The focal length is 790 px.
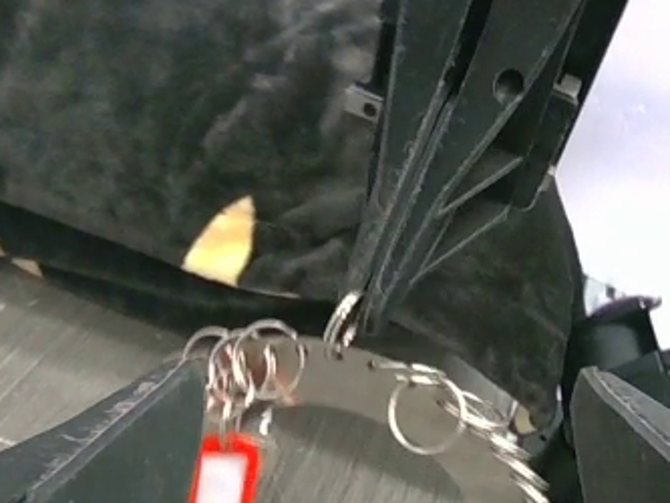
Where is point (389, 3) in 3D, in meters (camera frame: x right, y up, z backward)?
(0.017, 0.076, -0.245)

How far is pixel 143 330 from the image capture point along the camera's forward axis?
524mm

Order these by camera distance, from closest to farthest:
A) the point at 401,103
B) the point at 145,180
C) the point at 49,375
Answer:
1. the point at 401,103
2. the point at 145,180
3. the point at 49,375

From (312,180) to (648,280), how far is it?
1.445 ft

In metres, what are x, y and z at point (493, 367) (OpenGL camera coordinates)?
(0.084, -0.061, -0.408)

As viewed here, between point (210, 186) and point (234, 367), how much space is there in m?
0.218

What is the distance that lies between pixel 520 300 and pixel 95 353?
26.2 cm

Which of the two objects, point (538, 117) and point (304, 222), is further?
point (304, 222)

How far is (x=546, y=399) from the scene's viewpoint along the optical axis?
0.415m

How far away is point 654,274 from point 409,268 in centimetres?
58.9

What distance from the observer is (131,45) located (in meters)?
0.450

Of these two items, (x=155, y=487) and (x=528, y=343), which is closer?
(x=155, y=487)

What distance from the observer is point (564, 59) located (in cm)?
24.8

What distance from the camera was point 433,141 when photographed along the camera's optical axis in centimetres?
22.7

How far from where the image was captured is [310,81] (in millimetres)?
456

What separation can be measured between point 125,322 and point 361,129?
0.205 m

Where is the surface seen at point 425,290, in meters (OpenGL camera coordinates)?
(0.048, -0.021, -0.414)

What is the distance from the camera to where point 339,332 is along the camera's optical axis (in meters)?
0.229

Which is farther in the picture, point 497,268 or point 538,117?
point 497,268

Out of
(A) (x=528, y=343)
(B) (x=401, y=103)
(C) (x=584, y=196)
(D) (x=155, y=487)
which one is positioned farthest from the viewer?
(C) (x=584, y=196)

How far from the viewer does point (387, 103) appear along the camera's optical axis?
0.227 m

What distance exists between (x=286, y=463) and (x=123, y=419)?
377mm

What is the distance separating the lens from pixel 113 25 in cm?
45.0
